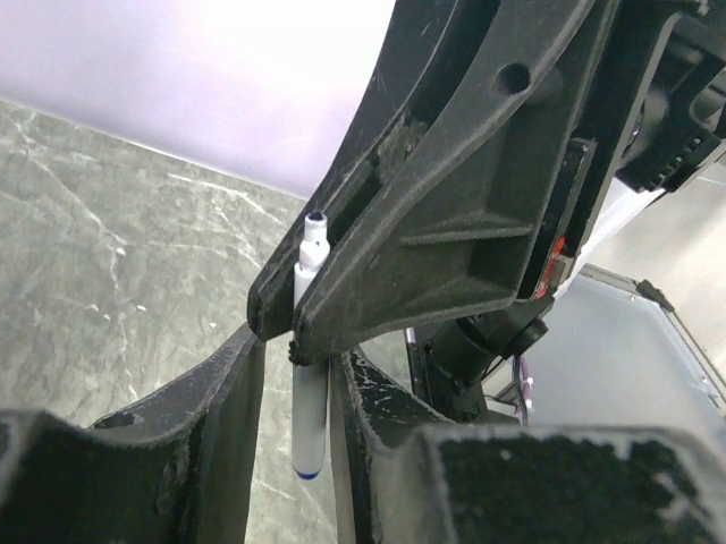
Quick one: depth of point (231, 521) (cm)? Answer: roughly 9.5 cm
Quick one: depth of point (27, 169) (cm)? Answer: roughly 49.3 cm
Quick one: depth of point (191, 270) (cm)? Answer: roughly 49.4 cm
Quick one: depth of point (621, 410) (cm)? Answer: roughly 64.3 cm
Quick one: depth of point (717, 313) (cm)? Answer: roughly 124.1 cm
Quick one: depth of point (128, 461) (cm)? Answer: roughly 4.3 cm
